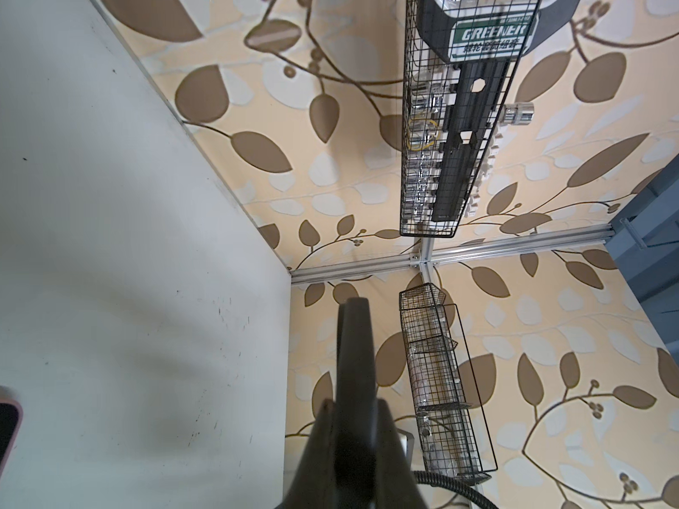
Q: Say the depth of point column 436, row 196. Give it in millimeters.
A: About 402 mm
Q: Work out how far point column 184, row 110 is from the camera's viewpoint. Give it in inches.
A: About 18.2 in
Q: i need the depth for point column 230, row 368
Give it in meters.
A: About 0.480 m
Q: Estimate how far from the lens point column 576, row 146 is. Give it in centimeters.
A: About 55.0 cm
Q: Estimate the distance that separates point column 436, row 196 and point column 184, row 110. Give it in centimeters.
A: About 41.1 cm
